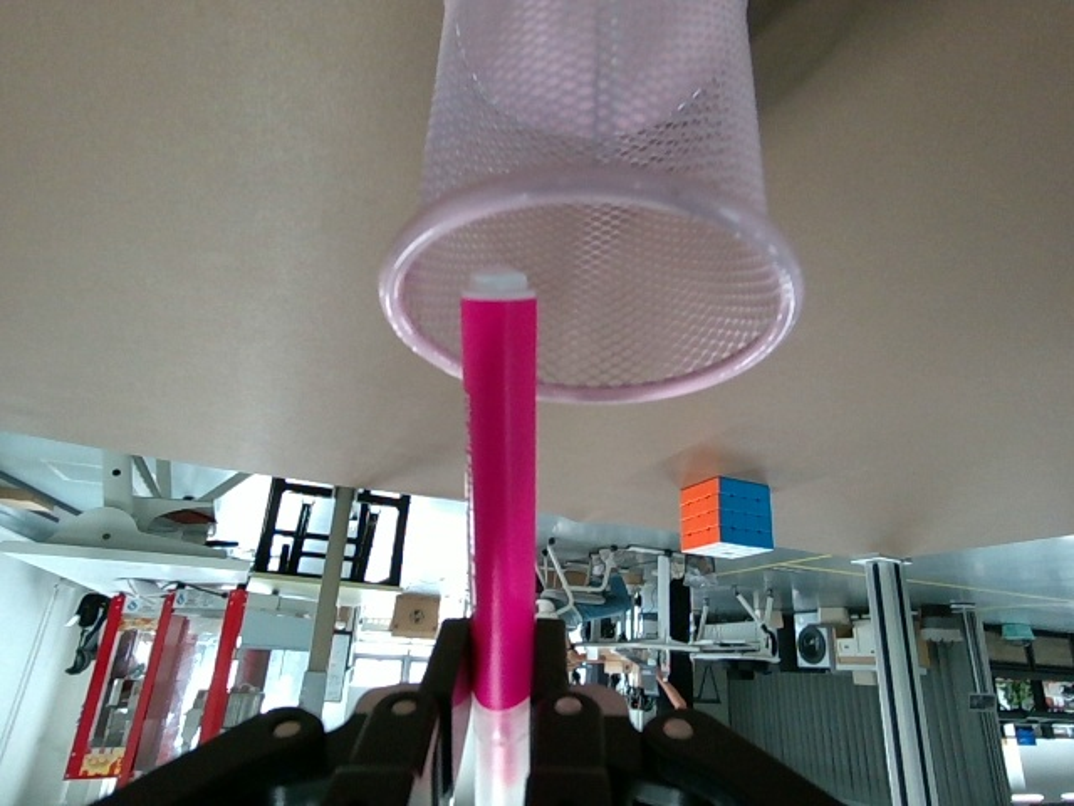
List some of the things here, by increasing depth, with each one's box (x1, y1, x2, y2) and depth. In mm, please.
pink mesh pen holder: [381, 0, 800, 401], 107 mm
Rubik's cube: [680, 477, 774, 559], 561 mm

